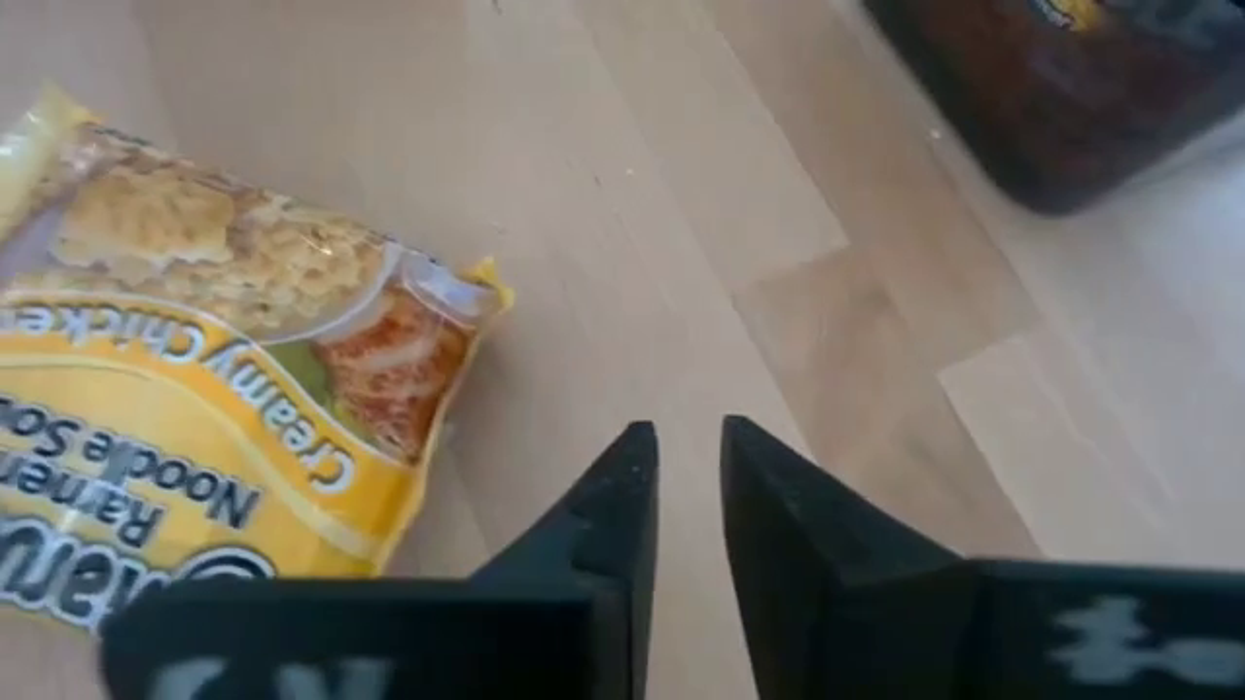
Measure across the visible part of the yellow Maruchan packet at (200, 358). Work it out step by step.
True size ≈ 10.2 cm
Endpoints: (91, 629), (268, 191)
Apparent size = sqrt((268 - 91)^2 + (629 - 191)^2) = 472 px
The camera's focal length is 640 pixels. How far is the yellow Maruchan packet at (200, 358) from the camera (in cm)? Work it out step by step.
Distance = focal length * true size / apparent size = 640 * 10.2 / 472 = 13.8 cm
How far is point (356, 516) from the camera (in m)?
0.135
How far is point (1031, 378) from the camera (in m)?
0.198
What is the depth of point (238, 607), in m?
0.035
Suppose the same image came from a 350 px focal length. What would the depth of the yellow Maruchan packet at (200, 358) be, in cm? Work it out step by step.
Distance = focal length * true size / apparent size = 350 * 10.2 / 472 = 7.6 cm
